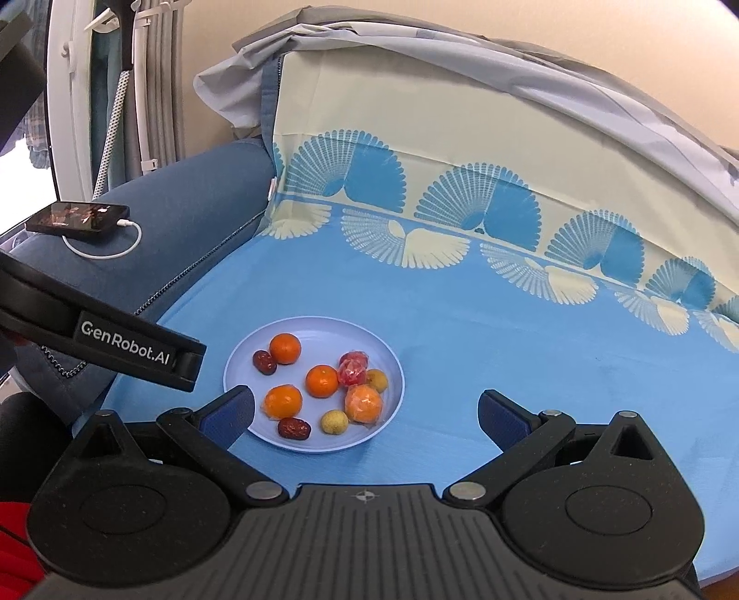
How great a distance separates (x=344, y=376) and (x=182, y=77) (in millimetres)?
1127

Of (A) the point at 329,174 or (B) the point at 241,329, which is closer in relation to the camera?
(B) the point at 241,329

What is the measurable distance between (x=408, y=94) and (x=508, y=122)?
0.215 meters

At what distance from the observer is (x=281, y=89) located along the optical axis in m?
0.657

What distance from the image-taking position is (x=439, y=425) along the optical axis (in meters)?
0.362

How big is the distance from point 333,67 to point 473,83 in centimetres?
30.0

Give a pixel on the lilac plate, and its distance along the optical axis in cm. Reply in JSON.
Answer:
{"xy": [345, 334], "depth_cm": 44.5}

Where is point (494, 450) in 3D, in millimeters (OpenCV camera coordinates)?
(138, 153, 336)

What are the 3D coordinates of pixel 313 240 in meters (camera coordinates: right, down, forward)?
(-0.107, -0.137, 0.677)

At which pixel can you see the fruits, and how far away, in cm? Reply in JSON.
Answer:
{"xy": [324, 388], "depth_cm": 36.4}

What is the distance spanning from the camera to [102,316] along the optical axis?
0.084 metres

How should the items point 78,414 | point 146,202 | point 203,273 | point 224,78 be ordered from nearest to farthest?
point 78,414 → point 146,202 → point 203,273 → point 224,78

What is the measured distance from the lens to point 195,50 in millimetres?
773

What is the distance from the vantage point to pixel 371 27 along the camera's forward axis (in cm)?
57.0

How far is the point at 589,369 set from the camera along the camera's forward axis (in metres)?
0.446

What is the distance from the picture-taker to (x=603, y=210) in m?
0.616

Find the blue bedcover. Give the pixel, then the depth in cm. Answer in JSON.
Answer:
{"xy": [508, 369], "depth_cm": 43.9}

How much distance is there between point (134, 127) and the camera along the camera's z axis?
675mm

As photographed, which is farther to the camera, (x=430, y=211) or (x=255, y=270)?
(x=430, y=211)

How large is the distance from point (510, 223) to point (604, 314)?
278mm
